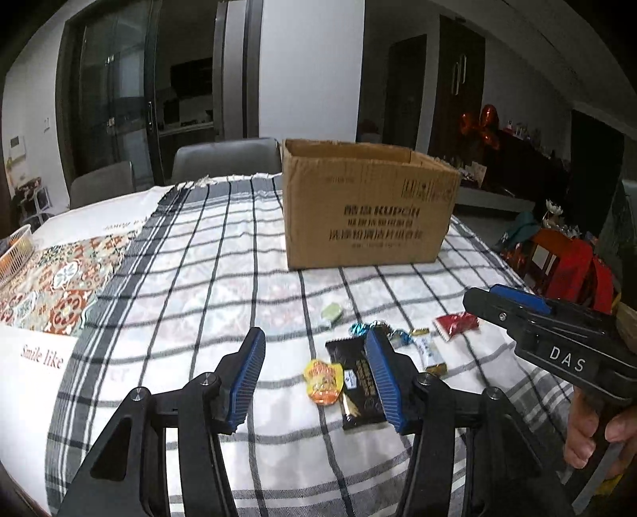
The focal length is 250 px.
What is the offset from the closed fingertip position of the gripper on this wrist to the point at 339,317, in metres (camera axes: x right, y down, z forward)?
(0.026, 0.018, 0.136)

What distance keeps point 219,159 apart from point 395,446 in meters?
0.82

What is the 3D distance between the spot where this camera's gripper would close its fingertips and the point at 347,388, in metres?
0.10

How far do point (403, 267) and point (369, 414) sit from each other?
23.1 cm

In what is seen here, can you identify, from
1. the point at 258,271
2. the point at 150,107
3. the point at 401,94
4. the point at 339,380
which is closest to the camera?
the point at 339,380

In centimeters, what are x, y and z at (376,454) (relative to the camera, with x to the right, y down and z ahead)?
(4.9, 14.8, 15.1)

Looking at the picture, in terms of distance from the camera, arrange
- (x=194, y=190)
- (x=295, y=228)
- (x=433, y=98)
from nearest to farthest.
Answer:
(x=295, y=228), (x=194, y=190), (x=433, y=98)

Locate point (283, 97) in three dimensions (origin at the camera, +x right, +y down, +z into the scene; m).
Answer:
(-0.183, -0.985, 1.133)

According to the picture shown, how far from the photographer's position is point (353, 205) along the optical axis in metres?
0.28

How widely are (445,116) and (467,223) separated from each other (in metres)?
1.17

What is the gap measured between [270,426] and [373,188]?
0.868ft

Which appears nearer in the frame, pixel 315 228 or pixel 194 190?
pixel 315 228

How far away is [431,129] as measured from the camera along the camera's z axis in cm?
204.9

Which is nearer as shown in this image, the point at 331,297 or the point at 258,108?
the point at 331,297

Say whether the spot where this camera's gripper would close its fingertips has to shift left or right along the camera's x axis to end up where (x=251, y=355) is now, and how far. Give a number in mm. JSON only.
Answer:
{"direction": "left", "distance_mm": 27}

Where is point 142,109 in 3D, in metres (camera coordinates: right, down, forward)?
(-1.117, -1.037, 1.019)

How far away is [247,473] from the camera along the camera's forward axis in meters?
0.13

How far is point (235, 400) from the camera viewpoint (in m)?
0.07

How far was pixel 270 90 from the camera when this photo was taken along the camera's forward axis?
1.09 meters

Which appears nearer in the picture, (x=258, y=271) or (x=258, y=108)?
(x=258, y=271)

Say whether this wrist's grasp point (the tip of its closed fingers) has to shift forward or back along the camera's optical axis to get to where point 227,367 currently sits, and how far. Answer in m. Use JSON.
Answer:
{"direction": "back", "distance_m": 0.045}

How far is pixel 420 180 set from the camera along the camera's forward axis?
0.27m

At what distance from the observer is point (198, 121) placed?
2.75 meters

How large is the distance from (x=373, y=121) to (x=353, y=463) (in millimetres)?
3918

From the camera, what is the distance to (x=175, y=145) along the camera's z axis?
8.749 ft

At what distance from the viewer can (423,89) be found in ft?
6.47

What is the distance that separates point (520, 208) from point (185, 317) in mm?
3657
